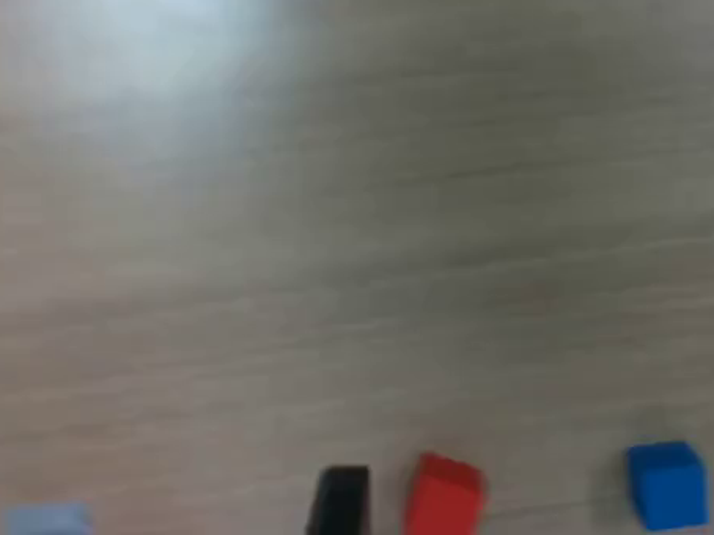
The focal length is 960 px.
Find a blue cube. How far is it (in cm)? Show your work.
Pixel: (667, 472)
Endpoints: (631, 490), (706, 481)
Size in the image = √((706 - 631)² + (490 - 481)²) = 76 px
Physical size ≈ 3.0 cm
Depth = focal length · physical size / size in the image = 960 · 3.0 / 76 = 37.9 cm
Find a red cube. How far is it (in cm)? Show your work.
Pixel: (447, 496)
Endpoints: (413, 492), (480, 509)
Size in the image = √((480 - 413)² + (509 - 492)²) = 69 px
Physical size ≈ 2.7 cm
Depth = focal length · physical size / size in the image = 960 · 2.7 / 69 = 37.6 cm
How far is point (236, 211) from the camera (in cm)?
39.0
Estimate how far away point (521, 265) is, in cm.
39.9
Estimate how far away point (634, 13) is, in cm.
39.6
